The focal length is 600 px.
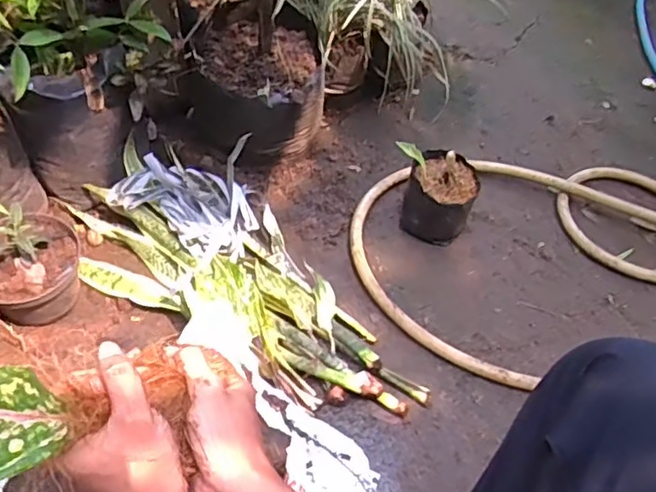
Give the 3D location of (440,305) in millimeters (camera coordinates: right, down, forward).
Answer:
(179, 94, 943)

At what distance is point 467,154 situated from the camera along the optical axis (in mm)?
1154

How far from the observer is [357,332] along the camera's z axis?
2.894 ft

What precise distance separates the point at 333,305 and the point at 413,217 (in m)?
0.221

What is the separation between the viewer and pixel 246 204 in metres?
0.958

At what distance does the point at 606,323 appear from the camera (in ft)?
3.097

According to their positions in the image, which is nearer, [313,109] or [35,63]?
[35,63]

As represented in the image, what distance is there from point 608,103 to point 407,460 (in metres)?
0.922

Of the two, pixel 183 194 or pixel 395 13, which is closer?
pixel 183 194

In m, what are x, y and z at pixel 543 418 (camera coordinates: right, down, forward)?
(0.151, 0.121, 0.412)

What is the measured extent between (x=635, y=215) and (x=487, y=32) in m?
0.577

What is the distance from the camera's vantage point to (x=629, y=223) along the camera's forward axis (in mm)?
1062

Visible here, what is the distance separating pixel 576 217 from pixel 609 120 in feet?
1.046

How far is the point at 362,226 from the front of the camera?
101.1 centimetres

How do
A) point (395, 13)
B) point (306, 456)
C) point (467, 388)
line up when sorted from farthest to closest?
point (395, 13) → point (467, 388) → point (306, 456)

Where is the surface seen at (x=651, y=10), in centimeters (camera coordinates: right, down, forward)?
(82.6, -60.1, 149.9)

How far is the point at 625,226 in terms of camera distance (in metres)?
1.057

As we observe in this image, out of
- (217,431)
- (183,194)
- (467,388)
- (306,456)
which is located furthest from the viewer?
(183,194)

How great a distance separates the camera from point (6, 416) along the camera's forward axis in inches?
13.64

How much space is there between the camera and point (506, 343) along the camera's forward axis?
0.907 metres

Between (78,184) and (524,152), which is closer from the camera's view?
(78,184)

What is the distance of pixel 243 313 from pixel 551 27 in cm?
104.5

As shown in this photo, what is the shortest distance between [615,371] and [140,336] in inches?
25.99
